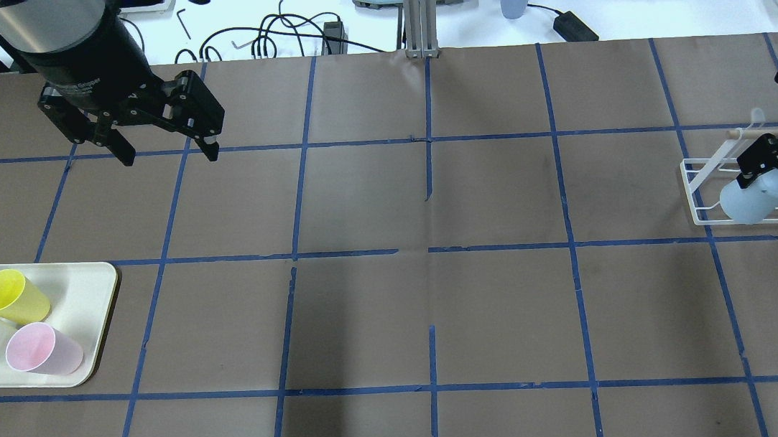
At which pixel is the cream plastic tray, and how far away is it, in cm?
(80, 295), 87.8 cm
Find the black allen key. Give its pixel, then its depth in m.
(177, 14), 1.289 m
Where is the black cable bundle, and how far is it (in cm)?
(274, 24), 123.1 cm
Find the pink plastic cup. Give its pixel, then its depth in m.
(39, 349), 0.808 m
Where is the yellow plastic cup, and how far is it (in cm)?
(7, 293), 84.3 cm
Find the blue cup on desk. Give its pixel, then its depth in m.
(513, 9), 1.188 m
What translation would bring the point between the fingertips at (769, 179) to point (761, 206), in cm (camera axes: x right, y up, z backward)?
-1.2, -4.1, 0.1
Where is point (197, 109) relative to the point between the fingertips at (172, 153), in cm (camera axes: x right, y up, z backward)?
6.2, 2.4, 7.9
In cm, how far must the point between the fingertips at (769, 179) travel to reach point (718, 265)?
16.1
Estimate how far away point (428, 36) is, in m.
1.013
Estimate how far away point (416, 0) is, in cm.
94.3
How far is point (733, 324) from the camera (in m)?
0.801
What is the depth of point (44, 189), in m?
0.988
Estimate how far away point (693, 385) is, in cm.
76.7
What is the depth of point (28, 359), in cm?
79.2
